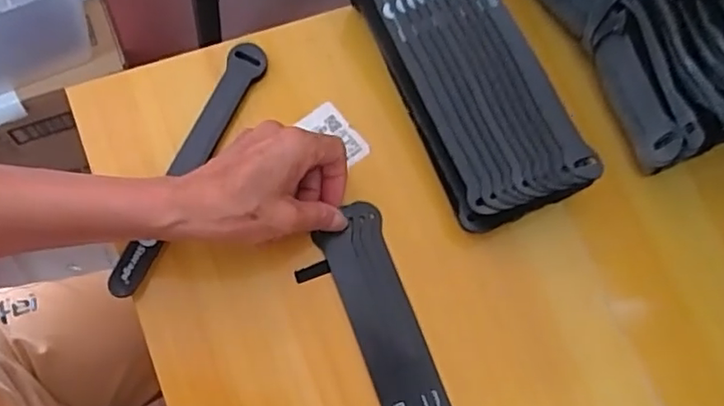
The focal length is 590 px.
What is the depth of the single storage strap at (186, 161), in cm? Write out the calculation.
Edges: (255, 44), (119, 297)
Physical size ≈ 19.6 cm
Apparent size = sqrt((255 - 119)^2 + (297 - 44)^2) = 287 px
Distance = focal length * physical size / apparent size = 590 * 19.6 / 287 = 40.3 cm
